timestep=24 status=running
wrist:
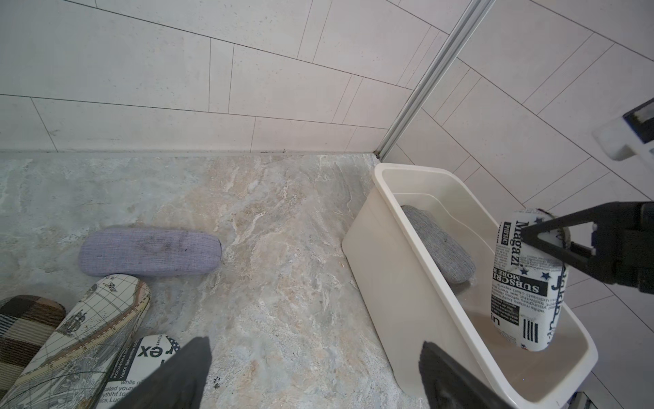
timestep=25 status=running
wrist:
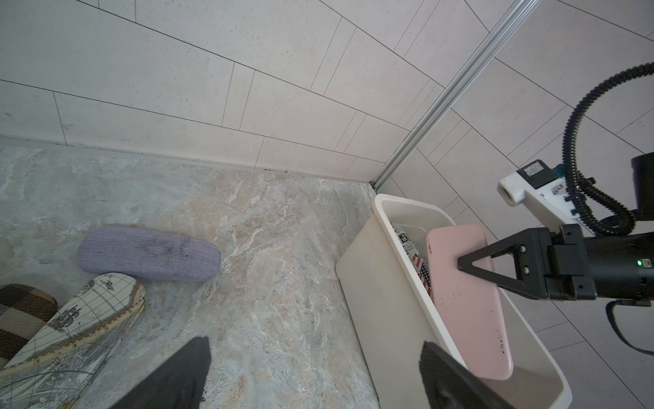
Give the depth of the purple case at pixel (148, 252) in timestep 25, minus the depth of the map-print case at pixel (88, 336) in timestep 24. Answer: 7.1 centimeters.
